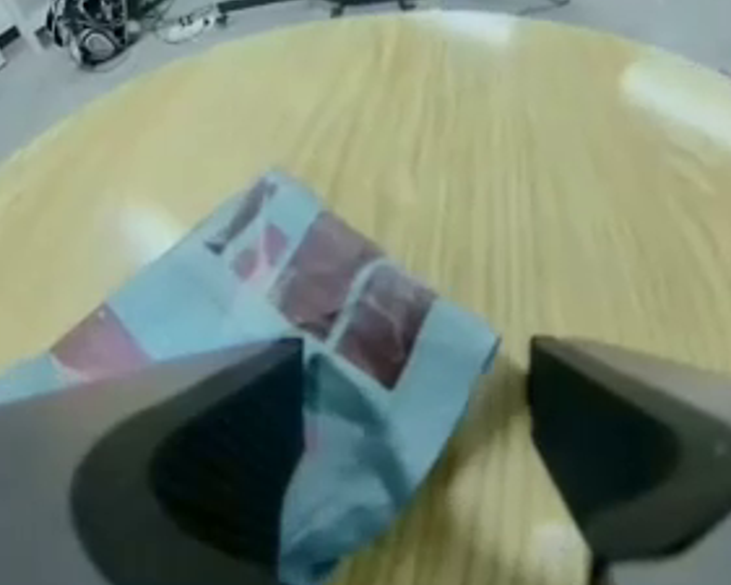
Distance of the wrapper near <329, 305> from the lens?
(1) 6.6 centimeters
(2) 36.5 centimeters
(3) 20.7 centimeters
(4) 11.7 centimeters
4
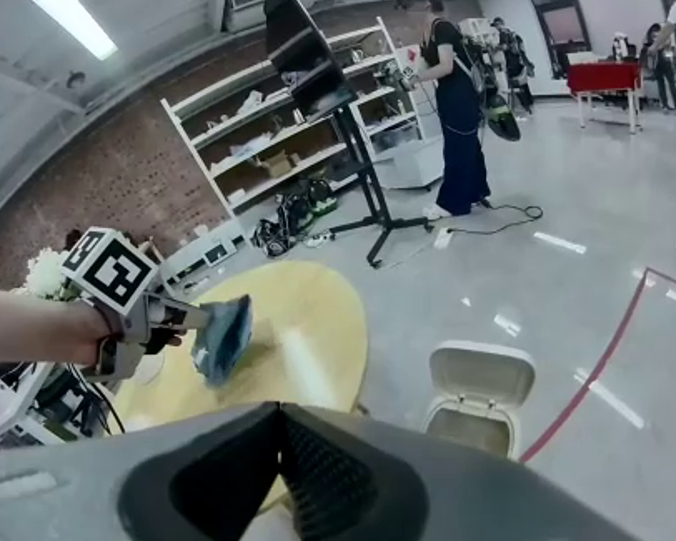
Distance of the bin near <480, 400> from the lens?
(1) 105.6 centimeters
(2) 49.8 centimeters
2
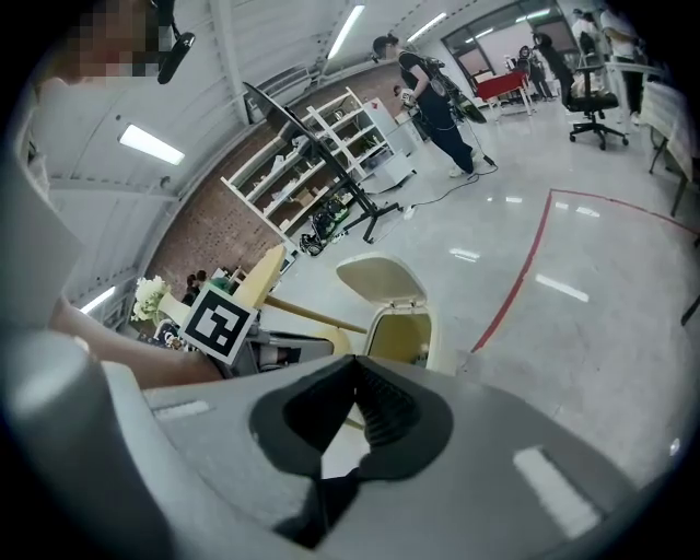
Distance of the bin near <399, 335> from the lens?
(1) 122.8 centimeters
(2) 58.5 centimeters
2
